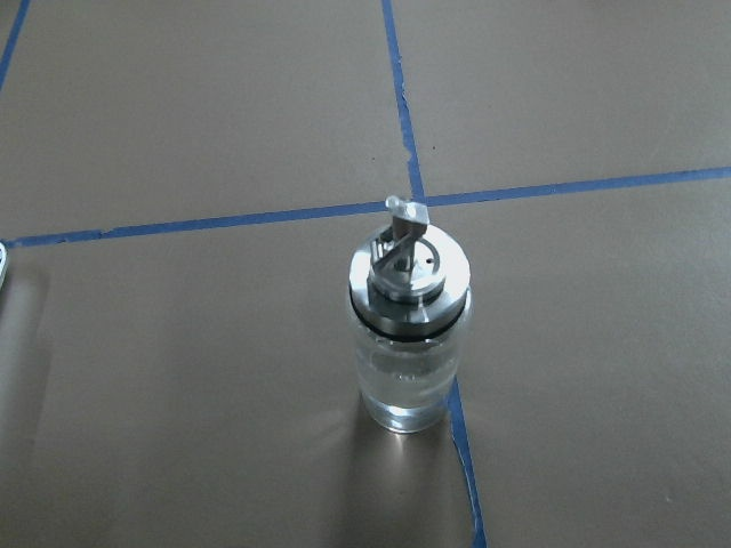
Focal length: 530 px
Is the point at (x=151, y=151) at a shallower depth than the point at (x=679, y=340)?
nope
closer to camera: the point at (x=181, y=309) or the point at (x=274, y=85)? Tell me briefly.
It looks like the point at (x=181, y=309) is nearer.
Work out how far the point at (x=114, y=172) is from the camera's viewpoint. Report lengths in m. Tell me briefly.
Estimated at 0.468 meters.
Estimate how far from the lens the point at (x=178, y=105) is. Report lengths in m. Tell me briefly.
About 0.505 meters.
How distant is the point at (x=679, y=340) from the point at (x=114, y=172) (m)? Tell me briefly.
Straight line: 0.477 meters.
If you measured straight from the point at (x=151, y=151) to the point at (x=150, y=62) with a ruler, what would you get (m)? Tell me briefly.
Just about 0.120 meters.
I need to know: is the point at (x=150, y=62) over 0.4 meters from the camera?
yep
